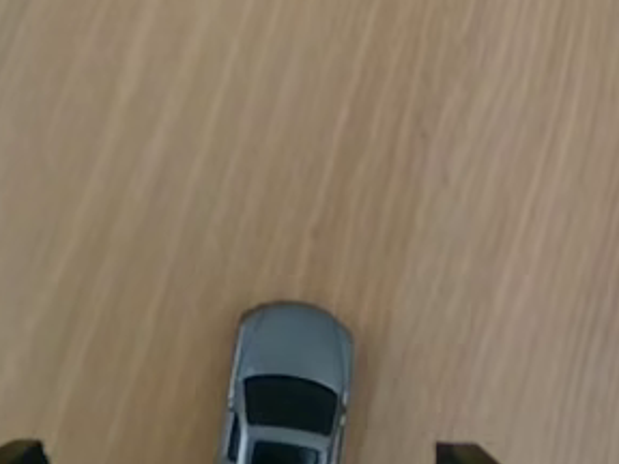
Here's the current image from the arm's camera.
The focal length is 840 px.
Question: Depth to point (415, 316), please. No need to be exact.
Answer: 20 centimetres.

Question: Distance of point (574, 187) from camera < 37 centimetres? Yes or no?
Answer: Yes.

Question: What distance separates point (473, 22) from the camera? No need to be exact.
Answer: 22 centimetres.

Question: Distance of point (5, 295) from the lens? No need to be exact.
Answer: 19 centimetres.

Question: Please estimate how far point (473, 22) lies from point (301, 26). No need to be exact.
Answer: 5 centimetres.

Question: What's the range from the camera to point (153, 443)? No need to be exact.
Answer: 19 centimetres.

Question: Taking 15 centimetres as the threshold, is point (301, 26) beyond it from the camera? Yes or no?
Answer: Yes.

